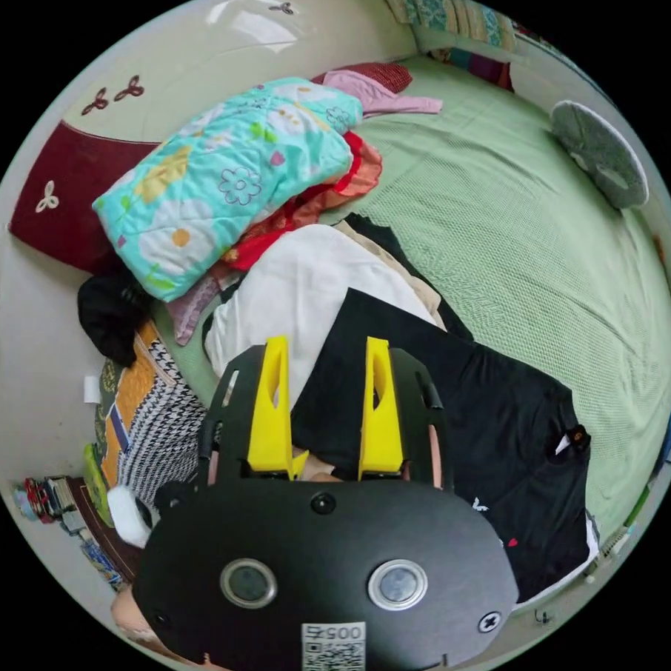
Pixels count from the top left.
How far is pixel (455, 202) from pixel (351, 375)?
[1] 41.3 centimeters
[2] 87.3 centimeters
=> 1
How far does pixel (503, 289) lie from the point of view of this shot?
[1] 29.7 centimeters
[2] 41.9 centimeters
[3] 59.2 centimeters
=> 1
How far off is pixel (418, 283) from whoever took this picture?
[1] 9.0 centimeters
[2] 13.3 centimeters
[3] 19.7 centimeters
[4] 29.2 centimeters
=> 4
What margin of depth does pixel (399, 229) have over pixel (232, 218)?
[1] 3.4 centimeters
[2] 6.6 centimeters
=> 2
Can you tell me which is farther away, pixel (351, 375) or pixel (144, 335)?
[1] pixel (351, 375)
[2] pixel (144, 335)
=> 2
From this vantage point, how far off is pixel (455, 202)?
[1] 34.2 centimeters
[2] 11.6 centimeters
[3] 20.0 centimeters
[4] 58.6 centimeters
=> 1
